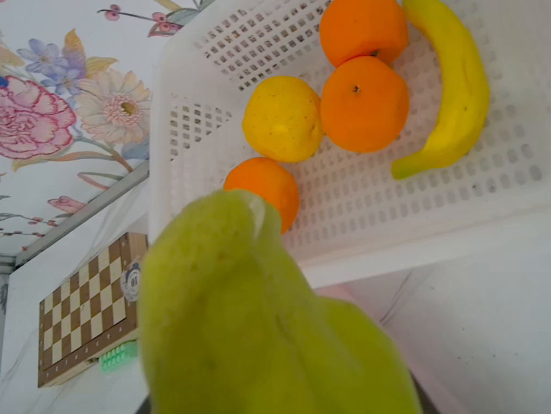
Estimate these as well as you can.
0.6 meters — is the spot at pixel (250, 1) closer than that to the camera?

Yes.

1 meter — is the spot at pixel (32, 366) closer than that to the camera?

Yes.

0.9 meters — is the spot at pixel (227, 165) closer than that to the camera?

Yes.

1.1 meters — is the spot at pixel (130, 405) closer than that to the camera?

Yes.

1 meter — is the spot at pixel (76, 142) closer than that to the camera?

Yes.

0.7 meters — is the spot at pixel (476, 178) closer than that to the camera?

Yes.

